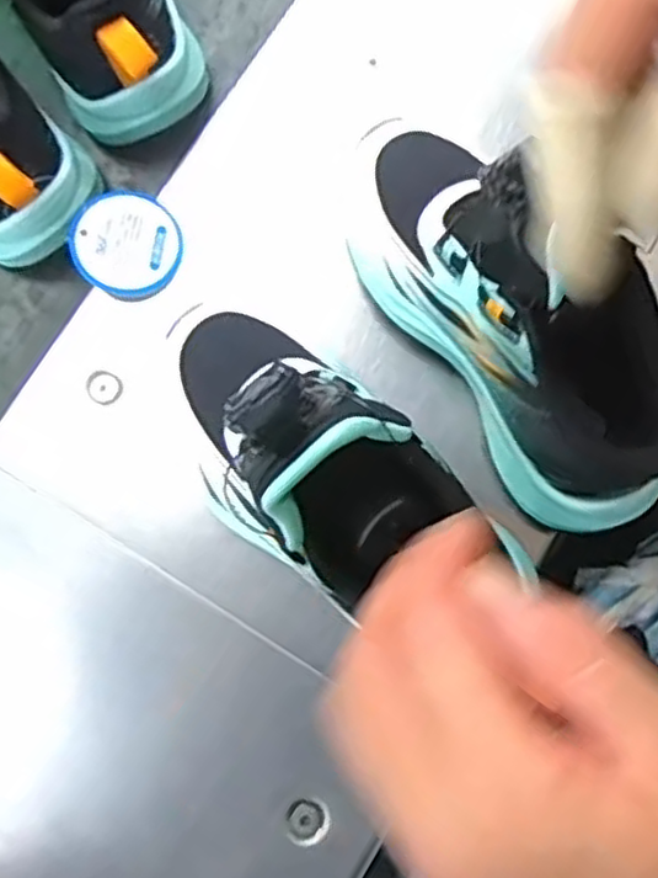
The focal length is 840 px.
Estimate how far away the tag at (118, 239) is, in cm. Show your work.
Endpoints: (67, 245), (184, 245)
Physical size: about 5.4 cm
Apparent size = 184 - 67 = 117 px
Depth = focal length * physical size / apparent size = 840 * 5.4 / 117 = 38.8 cm
